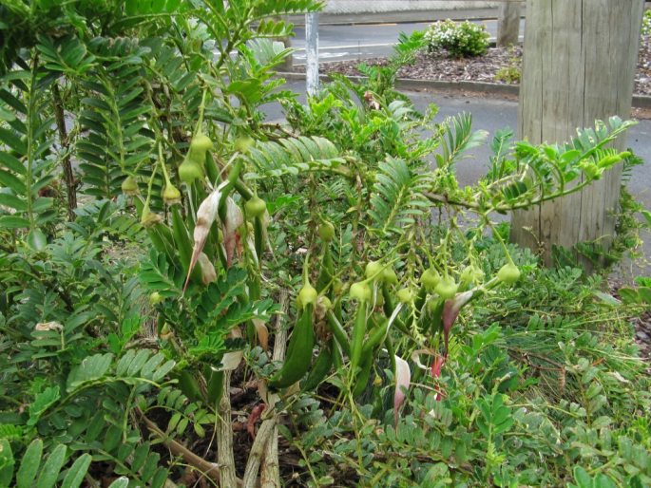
Estimate the camera's range to the thin branch at (183, 451). (Unit: mm) A rough figure will do. Just the number.
Answer:
820
i need the depth for the spot at (220, 313)
(Unit: mm) A rough figure will do. Just the number.
Answer:
752
Need depth of the spot at (104, 24) from the camera. (Unit: mm) A rough figure will do. Just the number.
Answer:
725
